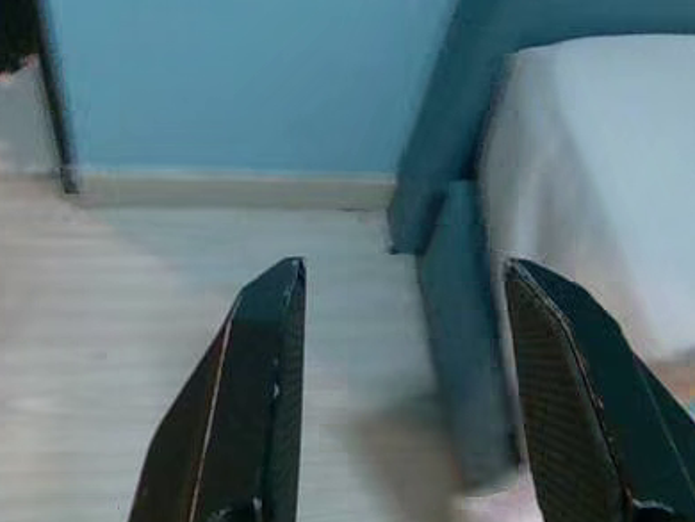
The distance from the camera to the point at (139,505) comes out to 7.2 cm.
The distance from the point at (594,216) to the point at (261,182) is 51.8 cm.
Measured in 3D, the distance from the point at (139,505) to the point at (624,236) is 52.3 cm.
Going straight from the point at (141,125) to the point at (373,187) covers 32.9 cm.
As far as I can tell, the point at (373,187) is 101.5 cm from the camera.
